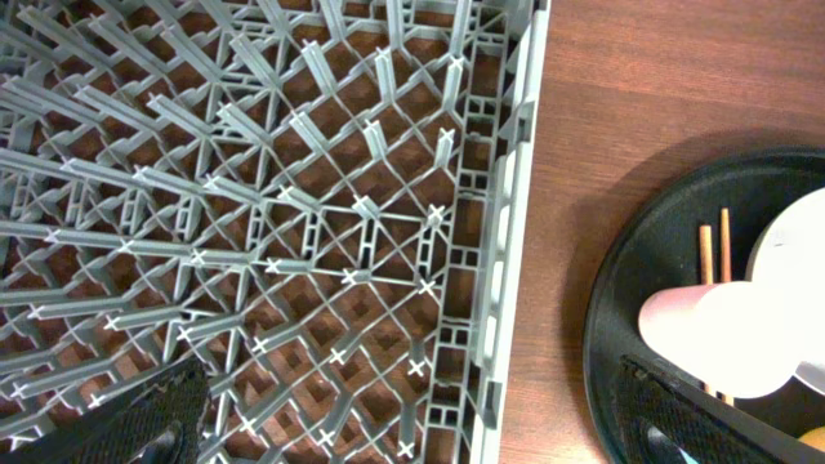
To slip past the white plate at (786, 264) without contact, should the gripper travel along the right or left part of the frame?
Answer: left
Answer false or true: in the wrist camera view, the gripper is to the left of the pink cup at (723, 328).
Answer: true
